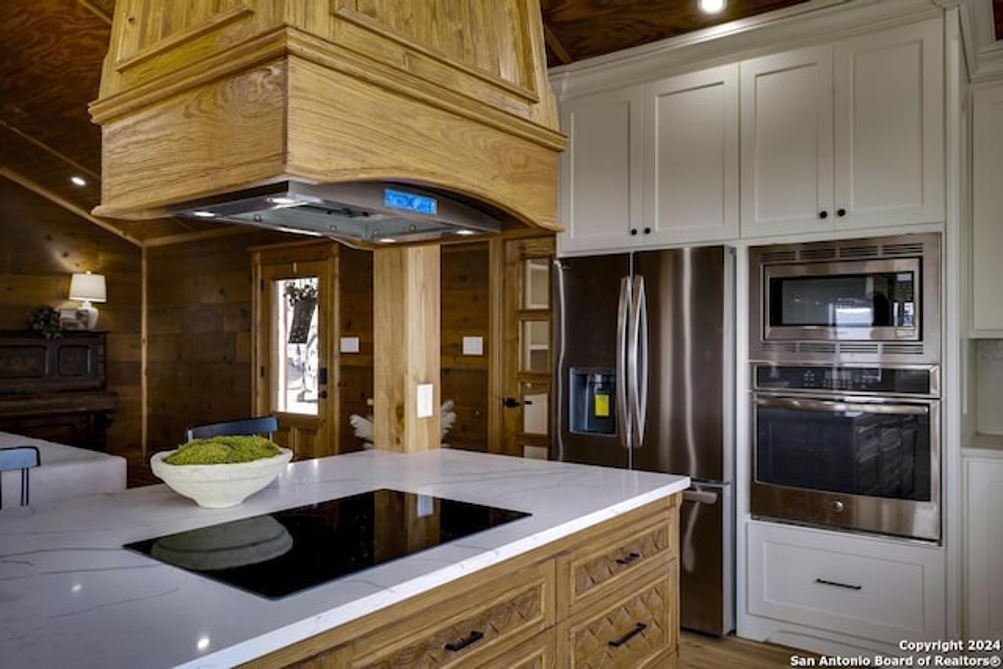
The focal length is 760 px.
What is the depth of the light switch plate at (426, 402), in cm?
258.6
